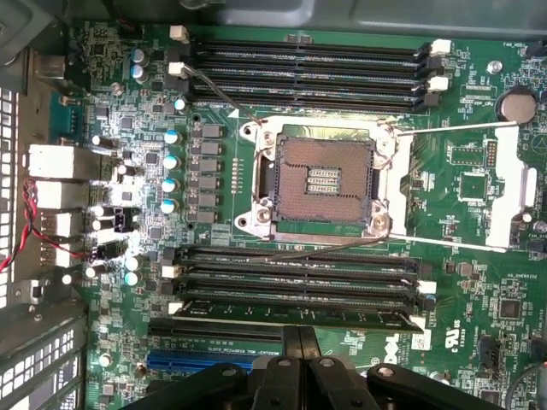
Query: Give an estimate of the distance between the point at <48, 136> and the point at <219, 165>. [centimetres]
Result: They're about 10.0 cm apart.
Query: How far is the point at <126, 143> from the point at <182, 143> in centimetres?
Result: It's about 3.6 cm.
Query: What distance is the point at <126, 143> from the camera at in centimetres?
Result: 20.8 cm from the camera.
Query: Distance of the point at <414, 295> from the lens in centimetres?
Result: Approximately 19.7 cm.
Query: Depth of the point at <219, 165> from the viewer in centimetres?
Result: That's 20.5 cm.
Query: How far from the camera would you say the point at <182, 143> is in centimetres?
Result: It's roughly 20.7 cm from the lens.
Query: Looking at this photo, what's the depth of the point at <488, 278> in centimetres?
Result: That's 20.6 cm.
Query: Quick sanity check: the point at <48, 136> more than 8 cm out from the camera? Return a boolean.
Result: True
